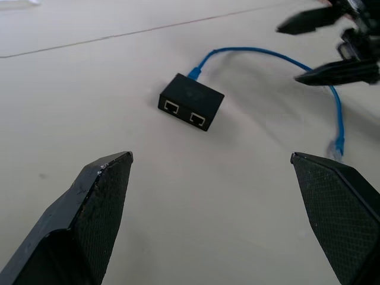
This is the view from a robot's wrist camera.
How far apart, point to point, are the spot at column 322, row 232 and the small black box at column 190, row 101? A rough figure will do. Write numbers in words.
sixteen centimetres
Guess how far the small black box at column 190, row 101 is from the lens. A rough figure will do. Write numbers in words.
twenty-two centimetres
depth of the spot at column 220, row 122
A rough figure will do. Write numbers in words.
twenty-three centimetres
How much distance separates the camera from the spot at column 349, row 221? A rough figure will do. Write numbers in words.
six centimetres
